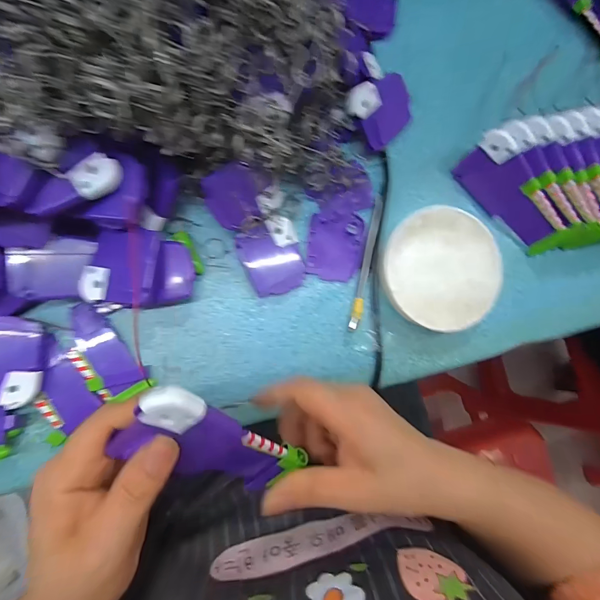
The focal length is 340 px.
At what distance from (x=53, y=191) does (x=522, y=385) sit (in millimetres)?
1315

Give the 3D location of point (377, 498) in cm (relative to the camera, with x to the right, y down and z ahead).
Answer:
(4.5, 11.5, 20.0)

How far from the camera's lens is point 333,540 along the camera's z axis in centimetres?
25.7

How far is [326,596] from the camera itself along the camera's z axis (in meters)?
0.206

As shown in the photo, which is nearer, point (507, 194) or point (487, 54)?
point (507, 194)

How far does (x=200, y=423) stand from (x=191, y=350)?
119mm

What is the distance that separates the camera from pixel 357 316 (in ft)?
0.955

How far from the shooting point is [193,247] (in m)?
0.290

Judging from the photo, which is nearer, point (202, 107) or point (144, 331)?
point (202, 107)

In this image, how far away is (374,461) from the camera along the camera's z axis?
205mm

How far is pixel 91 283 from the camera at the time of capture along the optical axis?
0.827ft

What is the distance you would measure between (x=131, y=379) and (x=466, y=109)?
0.394 meters

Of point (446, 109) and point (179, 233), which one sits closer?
point (179, 233)

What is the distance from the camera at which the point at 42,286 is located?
252 mm

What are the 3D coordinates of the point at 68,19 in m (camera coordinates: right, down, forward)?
(-0.111, -0.136, 0.162)

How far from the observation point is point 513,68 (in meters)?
0.338

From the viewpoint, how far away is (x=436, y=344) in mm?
310

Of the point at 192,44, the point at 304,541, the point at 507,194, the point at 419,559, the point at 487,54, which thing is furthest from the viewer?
the point at 487,54

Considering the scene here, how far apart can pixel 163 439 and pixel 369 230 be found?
0.747 ft

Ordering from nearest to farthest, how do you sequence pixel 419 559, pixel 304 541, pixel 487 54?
pixel 419 559, pixel 304 541, pixel 487 54

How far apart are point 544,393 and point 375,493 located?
1156mm

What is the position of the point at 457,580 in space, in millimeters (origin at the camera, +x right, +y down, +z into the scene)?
(94, 168, 206)

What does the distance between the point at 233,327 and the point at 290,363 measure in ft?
0.194
